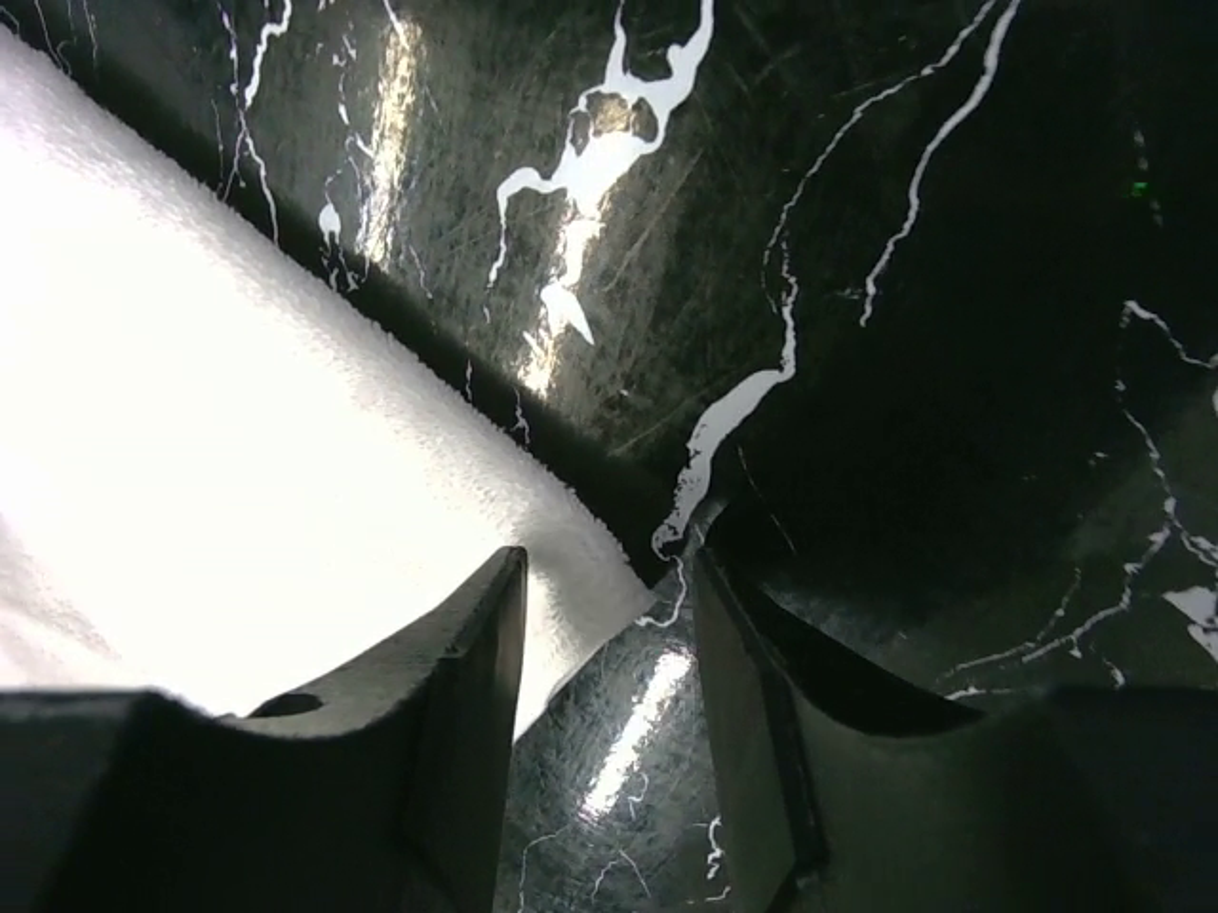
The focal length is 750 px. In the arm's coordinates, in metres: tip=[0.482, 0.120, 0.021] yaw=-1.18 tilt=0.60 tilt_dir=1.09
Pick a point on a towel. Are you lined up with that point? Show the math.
Towel: at (248, 489)
Spot straight below the gripper: (625, 540)
Offset right in the image: about -0.099 m
Offset up in the image: about -0.002 m
Image right, in the arm's axes = (cos(yaw), sin(yaw)) = (cos(-1.18), sin(-1.18)) = (0.381, -0.925)
Image up, in the arm's axes = (-sin(yaw), cos(yaw)) = (0.925, 0.381)
Move = offset right * image right + offset up * image up = -0.099 * (0.381, -0.925) + (-0.002) * (0.925, 0.381) = (-0.040, 0.091) m
Target = tip + move = (0.482, 0.120) + (-0.040, 0.091) = (0.442, 0.211) m
Distance to move = sqrt((-0.040)^2 + 0.091^2) = 0.099 m
Lined up (within 0.02 m)? 0.099 >= 0.02, so no
